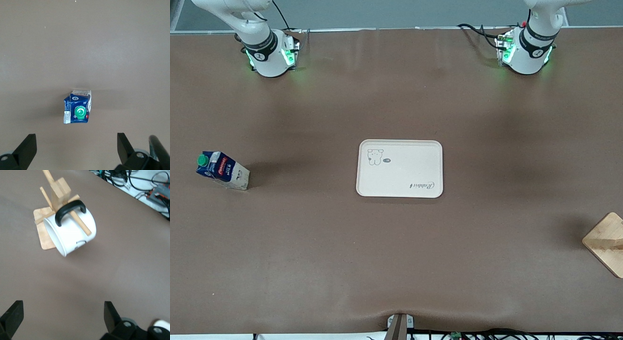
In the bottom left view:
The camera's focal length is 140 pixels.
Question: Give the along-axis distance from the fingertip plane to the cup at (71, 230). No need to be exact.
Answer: About 5 inches, forward only.

